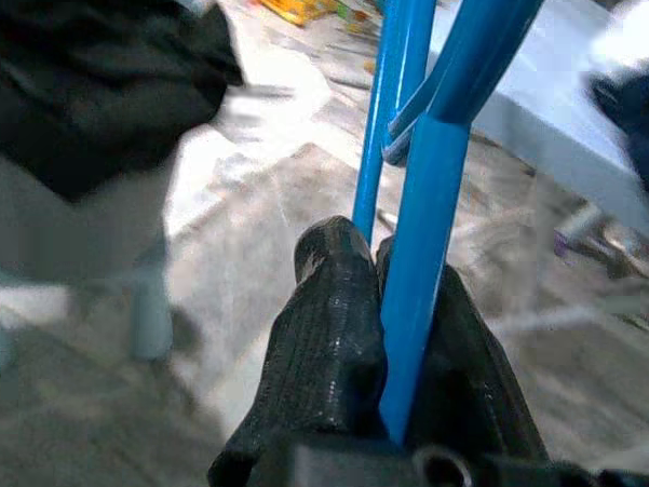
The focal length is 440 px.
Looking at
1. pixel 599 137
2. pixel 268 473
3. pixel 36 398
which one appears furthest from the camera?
pixel 36 398

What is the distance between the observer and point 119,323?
33.28 inches

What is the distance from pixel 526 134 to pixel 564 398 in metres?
0.974

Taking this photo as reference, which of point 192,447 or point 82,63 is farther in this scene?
point 192,447

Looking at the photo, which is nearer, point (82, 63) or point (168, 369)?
point (82, 63)

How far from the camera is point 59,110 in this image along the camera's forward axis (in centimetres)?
32.2

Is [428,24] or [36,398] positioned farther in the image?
[36,398]

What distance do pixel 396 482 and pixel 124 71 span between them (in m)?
0.399

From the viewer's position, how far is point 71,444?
70.4 cm

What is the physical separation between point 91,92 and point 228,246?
0.700m

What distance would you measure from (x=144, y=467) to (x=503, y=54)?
82.2 cm

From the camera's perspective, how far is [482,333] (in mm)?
68

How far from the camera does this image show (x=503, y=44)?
0.201 ft

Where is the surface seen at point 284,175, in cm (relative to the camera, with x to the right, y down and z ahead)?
(-11.4, -19.3, 126.8)

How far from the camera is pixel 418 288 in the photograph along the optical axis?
6.2 cm

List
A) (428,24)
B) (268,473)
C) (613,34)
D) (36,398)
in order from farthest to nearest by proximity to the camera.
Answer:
(36,398), (613,34), (428,24), (268,473)

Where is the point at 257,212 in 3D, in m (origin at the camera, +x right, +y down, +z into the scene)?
(-0.171, -0.079, 1.135)

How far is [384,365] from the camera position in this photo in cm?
6.0

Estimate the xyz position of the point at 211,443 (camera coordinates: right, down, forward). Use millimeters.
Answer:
(-195, 345, 767)

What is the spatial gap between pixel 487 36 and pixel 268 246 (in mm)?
1032

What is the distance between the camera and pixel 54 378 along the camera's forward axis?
0.759m

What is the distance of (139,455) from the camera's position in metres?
0.724

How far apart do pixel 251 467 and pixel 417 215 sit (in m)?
0.046
